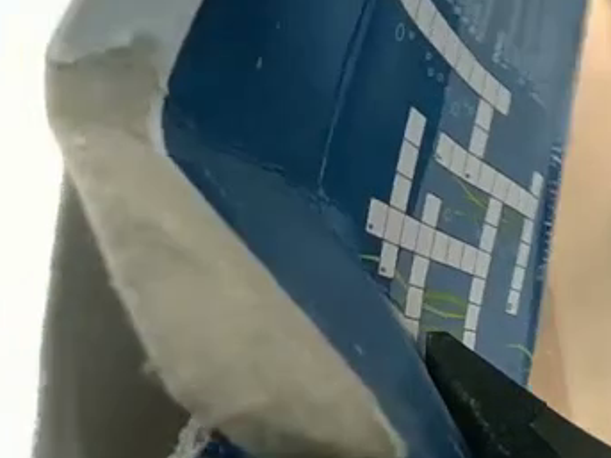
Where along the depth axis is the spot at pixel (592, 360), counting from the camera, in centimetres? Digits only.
31.8
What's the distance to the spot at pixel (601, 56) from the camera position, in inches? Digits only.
13.8
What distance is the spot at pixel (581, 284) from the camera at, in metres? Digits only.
0.327
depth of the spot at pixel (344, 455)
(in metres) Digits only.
0.061
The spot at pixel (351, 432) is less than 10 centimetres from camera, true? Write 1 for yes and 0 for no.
1
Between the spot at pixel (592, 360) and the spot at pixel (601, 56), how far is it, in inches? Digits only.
7.5
